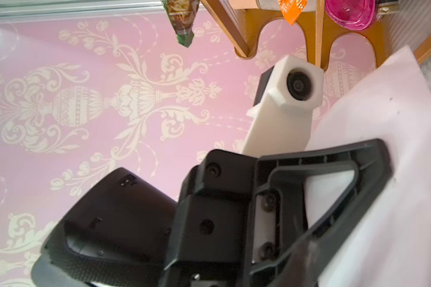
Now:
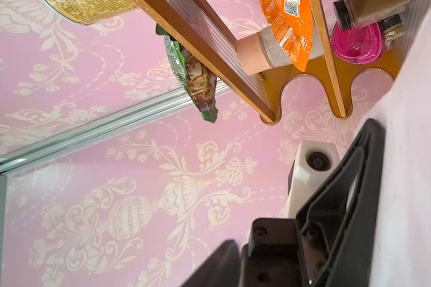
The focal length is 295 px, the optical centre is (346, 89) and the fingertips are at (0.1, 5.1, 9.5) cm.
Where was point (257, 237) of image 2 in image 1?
[209, 176]
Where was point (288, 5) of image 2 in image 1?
out of view
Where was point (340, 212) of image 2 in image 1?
[302, 187]
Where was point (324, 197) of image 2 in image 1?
[291, 171]
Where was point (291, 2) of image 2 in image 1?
out of view
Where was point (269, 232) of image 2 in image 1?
[223, 174]
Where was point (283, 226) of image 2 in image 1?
[239, 169]
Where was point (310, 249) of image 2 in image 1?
[263, 212]
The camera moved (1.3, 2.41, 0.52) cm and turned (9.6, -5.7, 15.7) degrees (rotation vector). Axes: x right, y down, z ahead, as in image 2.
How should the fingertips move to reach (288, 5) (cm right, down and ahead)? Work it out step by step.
Match in image 1: out of view, so can't triangulate
Estimated depth: about 30.4 cm
Right of the camera: about -5.9 cm
Down from the camera: about -8.0 cm
From the fingertips = (right, down, depth) - fingertips = (-5.9, -8.0, 30.4) - (0.1, 5.1, 9.5) = (-6.0, -13.1, 20.9) cm
Between the fingers? no
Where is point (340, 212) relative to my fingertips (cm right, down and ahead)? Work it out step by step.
Match in image 1: (302, 187)
Lens distortion: small
Without the rotation = (302, 187) rotated by (-9.6, 5.7, -15.7) degrees = (366, 249)
Parallax in y = 249 - 212 = 37 px
Pixels from centre = 249 - 89 = 160 px
Depth = (focal length * move down - pixels from centre * move ahead) / parallax = (295 * 2.41 - 160 * 0.52) / 37 = (710.95 - 83.2) / 37 = 627.75 / 37 = 17.0 cm
Right of the camera: about -0.4 cm
Down from the camera: about 6.6 cm
From the fingertips = (right, down, depth) - fingertips = (-0.4, 6.6, 17.0) - (0.1, 5.1, 9.5) = (-0.5, 1.5, 7.5) cm
Between the fingers? no
